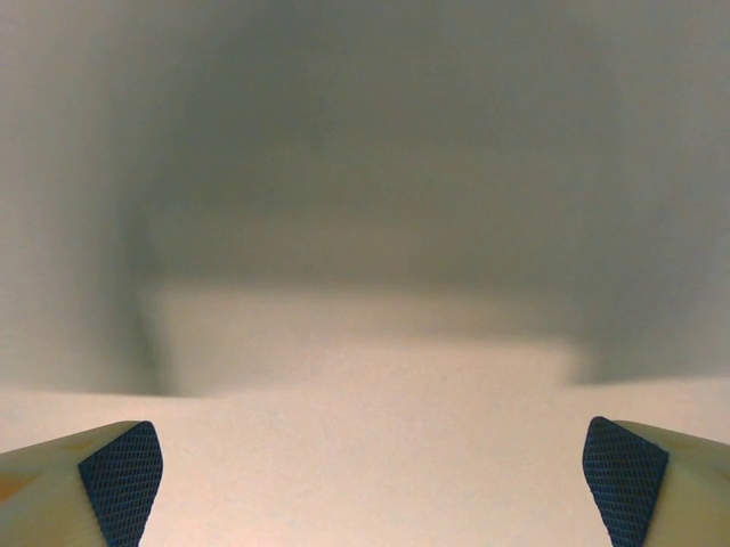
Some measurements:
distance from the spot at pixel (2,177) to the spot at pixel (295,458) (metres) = 0.090
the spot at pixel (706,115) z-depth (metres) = 0.087
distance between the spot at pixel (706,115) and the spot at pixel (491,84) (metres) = 0.044
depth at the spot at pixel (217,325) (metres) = 0.100
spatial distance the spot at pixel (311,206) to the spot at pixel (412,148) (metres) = 0.023
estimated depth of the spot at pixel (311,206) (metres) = 0.092
